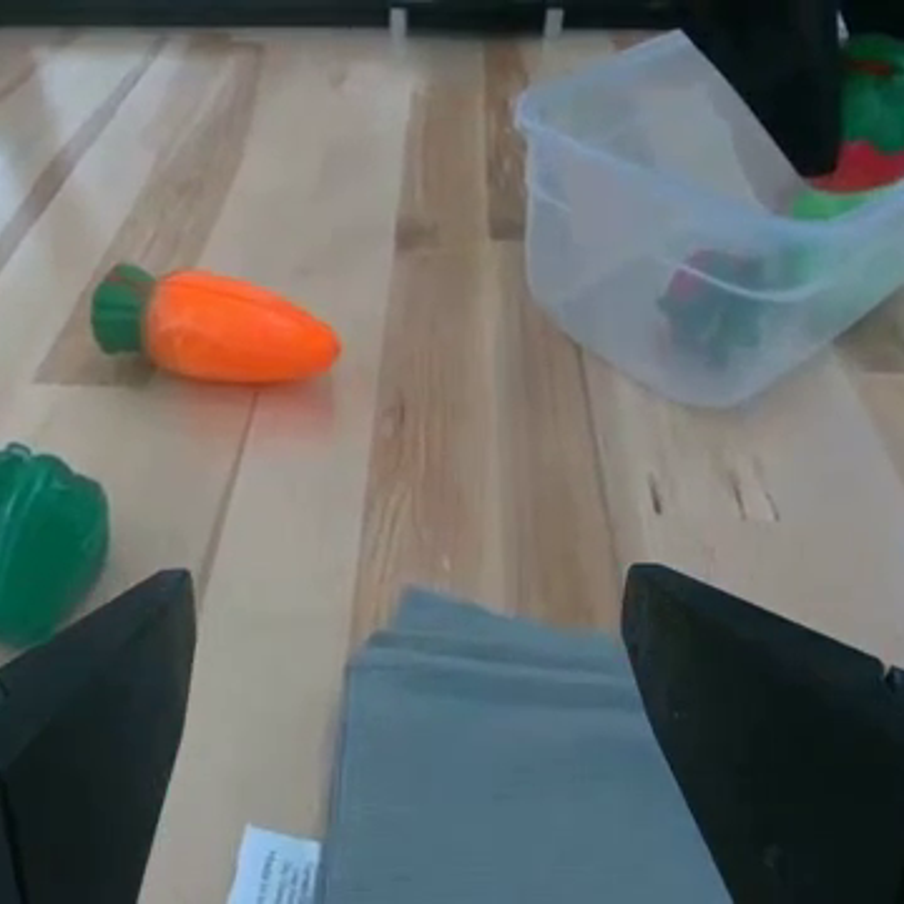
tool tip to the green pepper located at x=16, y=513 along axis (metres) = 0.103
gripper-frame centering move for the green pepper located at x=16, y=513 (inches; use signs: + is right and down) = -3.7, 1.4
